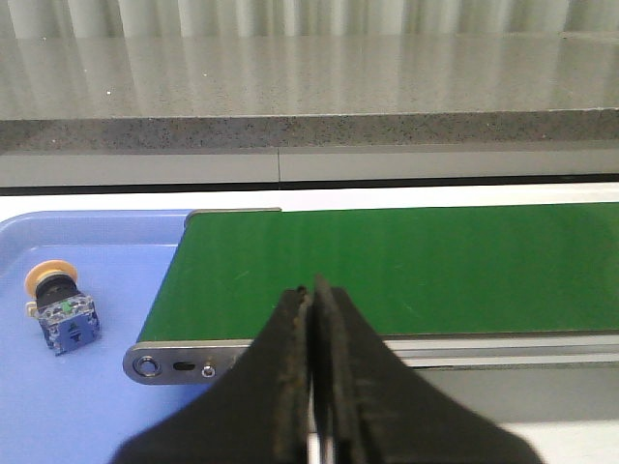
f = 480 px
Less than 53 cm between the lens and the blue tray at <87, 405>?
yes

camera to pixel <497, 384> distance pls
27.9 cm

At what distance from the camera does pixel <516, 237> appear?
34.6 cm

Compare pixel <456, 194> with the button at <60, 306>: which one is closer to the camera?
the button at <60, 306>

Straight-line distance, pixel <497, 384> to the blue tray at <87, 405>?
25.5 cm

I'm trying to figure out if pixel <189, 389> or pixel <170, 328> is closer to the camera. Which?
pixel <170, 328>

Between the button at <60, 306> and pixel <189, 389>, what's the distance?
11.4 cm

